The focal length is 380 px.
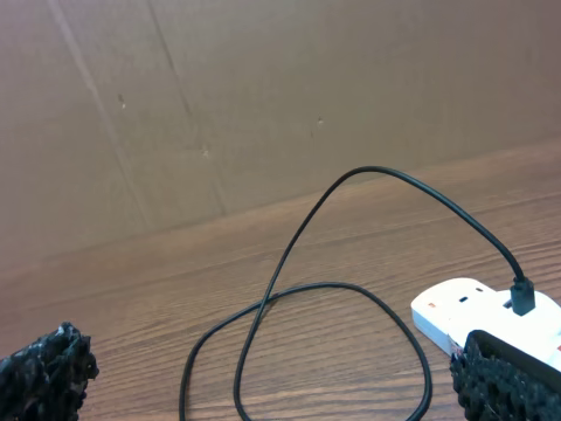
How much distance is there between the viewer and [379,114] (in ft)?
1.90

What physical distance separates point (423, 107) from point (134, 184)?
1.591 feet

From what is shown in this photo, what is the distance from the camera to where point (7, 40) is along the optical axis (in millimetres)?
560

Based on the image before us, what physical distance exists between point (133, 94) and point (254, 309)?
39.1 cm

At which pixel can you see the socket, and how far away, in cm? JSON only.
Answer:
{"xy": [493, 316], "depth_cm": 24.2}

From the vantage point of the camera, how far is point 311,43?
21.33 inches

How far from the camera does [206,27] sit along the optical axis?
0.54 metres

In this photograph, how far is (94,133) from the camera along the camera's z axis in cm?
61.6

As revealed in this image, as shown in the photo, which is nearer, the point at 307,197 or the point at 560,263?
the point at 560,263

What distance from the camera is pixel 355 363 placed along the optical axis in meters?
0.31

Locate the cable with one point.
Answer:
(295, 291)

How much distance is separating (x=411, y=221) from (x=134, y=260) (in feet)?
1.38

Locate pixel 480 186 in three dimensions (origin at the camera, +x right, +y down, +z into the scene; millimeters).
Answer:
(267, -32, 503)

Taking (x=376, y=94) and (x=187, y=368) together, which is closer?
(x=187, y=368)

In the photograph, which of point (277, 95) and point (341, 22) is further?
point (277, 95)

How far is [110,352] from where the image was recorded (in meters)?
0.41

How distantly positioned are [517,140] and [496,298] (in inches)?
16.84

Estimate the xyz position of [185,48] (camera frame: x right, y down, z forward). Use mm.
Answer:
(-140, -238, 553)

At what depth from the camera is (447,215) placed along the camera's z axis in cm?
46.4
